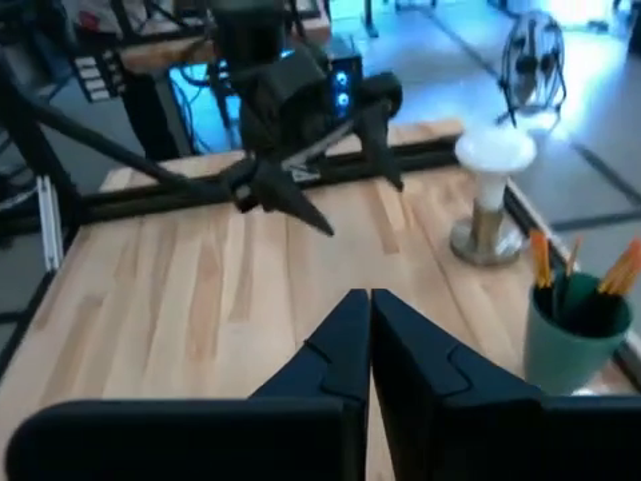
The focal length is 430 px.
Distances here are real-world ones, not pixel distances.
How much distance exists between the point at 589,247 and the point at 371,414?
1.623m

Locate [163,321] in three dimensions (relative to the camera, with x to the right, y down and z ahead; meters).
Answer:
(-0.213, 0.110, 0.599)

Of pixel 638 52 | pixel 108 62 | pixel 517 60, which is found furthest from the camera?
pixel 638 52

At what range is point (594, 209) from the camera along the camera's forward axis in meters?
1.867

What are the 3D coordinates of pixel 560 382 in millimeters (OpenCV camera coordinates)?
(234, 139, 415)

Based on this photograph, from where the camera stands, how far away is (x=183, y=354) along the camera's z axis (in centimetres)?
55.2

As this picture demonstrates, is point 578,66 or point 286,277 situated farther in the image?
point 578,66

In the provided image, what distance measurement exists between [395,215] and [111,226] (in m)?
0.500

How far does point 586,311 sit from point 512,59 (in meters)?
2.371

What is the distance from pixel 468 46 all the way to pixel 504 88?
133.7 centimetres

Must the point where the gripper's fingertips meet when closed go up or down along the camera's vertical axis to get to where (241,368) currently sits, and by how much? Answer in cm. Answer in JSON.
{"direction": "down", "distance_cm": 13.5}

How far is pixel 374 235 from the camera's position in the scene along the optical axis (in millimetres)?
677

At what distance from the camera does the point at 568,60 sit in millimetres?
3120

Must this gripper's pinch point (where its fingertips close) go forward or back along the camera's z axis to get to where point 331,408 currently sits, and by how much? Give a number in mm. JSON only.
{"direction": "back", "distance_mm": 74}

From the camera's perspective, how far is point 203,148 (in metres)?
2.122

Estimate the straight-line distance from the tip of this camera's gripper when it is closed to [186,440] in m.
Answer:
0.078

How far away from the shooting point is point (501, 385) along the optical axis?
0.061 m

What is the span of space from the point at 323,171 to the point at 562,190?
5.404 ft

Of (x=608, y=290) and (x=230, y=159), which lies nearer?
(x=608, y=290)

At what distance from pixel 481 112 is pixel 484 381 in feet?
9.522

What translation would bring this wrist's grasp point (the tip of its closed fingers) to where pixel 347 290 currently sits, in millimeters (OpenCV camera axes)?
(23, 50, 490)

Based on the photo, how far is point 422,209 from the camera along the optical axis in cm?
71.2

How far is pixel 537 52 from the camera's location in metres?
2.378

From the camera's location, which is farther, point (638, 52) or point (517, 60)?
point (638, 52)

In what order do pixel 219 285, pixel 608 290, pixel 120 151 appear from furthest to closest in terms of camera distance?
pixel 120 151 → pixel 219 285 → pixel 608 290

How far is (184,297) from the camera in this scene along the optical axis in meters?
0.627

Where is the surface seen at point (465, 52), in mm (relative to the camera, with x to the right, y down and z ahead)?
(1162, -1504, 3440)
